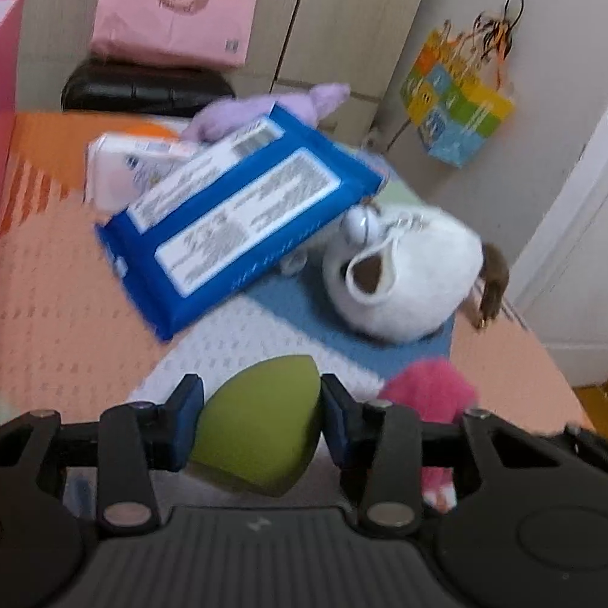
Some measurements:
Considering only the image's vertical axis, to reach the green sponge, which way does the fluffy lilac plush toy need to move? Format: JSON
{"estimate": "down"}
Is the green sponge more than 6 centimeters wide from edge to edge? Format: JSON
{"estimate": false}
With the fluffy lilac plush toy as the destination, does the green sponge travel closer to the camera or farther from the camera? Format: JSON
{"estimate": "farther"}
